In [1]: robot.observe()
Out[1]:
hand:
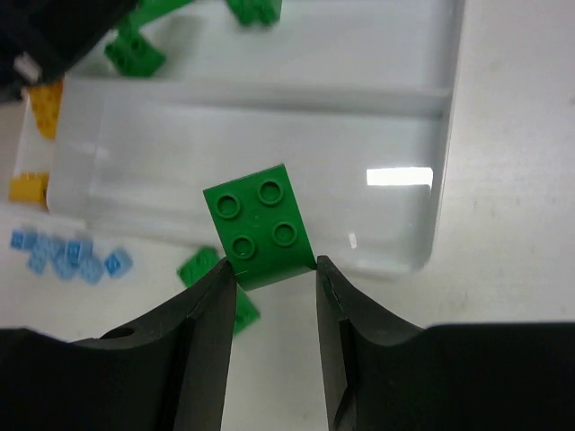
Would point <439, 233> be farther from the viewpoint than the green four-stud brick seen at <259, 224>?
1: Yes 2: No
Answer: 1
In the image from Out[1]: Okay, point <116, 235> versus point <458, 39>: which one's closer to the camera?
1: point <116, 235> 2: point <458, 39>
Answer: 2
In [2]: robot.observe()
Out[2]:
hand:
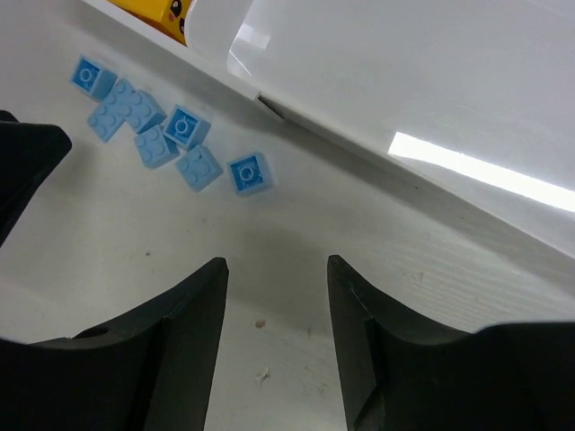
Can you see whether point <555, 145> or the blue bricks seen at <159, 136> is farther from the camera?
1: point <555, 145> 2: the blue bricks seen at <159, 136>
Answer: 2
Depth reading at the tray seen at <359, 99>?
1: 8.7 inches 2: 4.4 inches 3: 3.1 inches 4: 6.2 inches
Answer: 4
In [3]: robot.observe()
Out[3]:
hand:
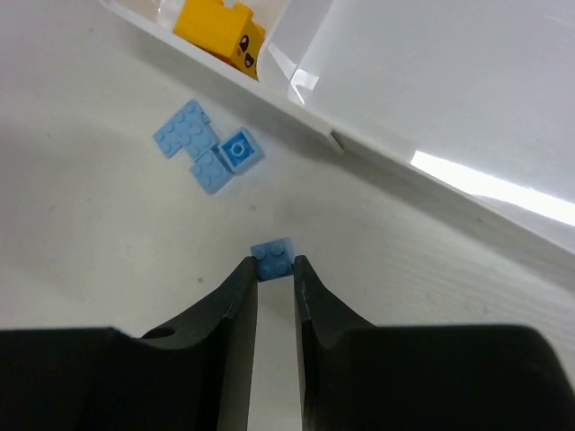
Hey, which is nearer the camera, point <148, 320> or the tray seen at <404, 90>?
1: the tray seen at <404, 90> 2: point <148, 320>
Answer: 1
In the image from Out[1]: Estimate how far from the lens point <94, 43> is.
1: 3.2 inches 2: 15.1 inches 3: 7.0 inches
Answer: 3
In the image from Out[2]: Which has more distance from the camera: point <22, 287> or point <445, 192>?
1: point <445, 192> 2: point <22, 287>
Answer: 2
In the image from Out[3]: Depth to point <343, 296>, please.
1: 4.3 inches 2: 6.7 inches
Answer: 2
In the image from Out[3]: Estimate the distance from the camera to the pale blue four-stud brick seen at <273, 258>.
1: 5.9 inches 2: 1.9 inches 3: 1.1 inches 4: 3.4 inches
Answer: 1
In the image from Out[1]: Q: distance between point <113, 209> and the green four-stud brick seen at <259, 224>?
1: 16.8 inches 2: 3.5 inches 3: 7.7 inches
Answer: 3
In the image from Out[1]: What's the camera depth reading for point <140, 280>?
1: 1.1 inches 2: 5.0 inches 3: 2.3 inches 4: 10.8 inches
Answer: 4
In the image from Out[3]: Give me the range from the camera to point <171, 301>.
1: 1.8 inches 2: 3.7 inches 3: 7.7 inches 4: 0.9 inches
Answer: 3
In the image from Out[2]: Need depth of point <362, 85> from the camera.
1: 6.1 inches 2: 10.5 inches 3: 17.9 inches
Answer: 1
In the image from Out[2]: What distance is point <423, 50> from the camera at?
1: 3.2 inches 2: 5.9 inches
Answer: 2
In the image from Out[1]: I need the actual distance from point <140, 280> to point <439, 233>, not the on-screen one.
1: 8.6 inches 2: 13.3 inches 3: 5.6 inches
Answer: 1
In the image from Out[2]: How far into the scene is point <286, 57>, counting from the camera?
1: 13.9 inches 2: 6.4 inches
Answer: 2
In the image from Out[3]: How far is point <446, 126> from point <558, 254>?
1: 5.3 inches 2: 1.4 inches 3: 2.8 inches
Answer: 3
